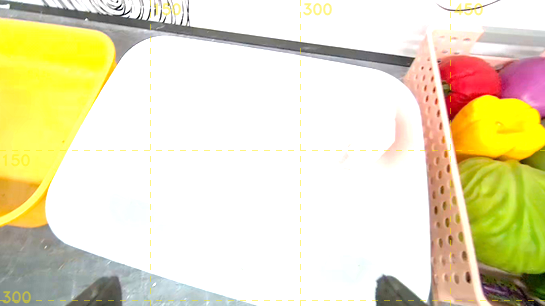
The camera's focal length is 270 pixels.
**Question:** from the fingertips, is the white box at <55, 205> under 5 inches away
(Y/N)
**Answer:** N

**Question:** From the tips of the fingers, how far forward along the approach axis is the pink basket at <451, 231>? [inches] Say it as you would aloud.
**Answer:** five inches

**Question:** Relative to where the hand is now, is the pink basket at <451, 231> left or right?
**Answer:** right

